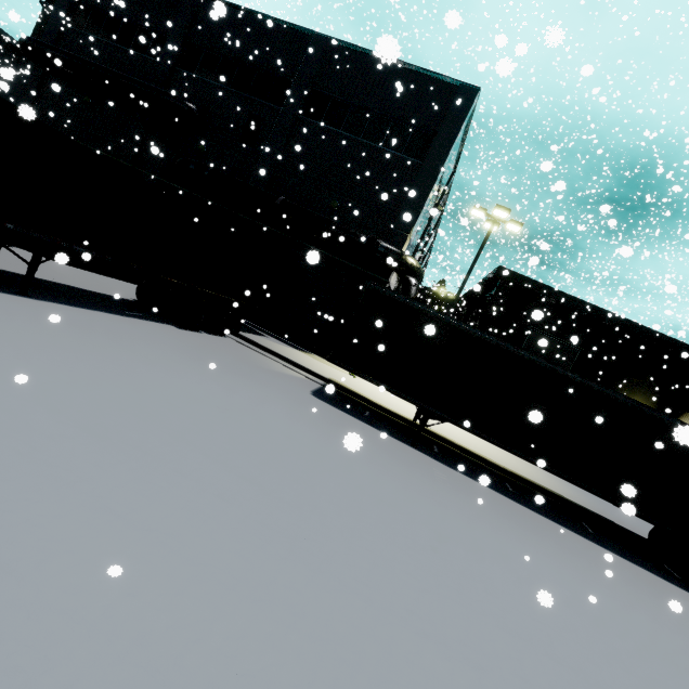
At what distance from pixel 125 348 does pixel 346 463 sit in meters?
5.42

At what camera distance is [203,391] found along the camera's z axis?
727cm

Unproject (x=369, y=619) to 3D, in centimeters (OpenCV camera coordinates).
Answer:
(26, 284, 359)

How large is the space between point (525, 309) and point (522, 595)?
24.2m

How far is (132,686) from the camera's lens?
7.25 feet

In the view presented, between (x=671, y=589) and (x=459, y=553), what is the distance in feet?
25.0

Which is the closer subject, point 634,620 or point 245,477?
point 245,477

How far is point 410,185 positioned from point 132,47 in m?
18.2

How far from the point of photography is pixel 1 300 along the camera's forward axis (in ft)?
23.1

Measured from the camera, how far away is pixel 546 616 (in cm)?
508

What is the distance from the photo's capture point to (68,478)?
3527 millimetres

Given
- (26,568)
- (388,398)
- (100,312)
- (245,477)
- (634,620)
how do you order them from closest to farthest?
(26,568), (245,477), (634,620), (100,312), (388,398)

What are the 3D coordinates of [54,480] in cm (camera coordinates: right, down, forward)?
(-287, 135, 344)

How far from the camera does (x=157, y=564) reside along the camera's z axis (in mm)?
3075

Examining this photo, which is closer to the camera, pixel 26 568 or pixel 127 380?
pixel 26 568

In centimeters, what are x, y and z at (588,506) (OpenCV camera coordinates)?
(892, 592, 1267)

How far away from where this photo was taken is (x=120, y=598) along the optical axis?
8.74 ft

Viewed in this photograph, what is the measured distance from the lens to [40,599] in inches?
95.2

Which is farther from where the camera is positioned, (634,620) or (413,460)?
(413,460)

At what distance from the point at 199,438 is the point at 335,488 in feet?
7.76

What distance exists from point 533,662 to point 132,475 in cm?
514

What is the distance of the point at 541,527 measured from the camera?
29.1 ft

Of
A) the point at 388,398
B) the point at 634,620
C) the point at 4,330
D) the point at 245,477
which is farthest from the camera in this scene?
the point at 388,398
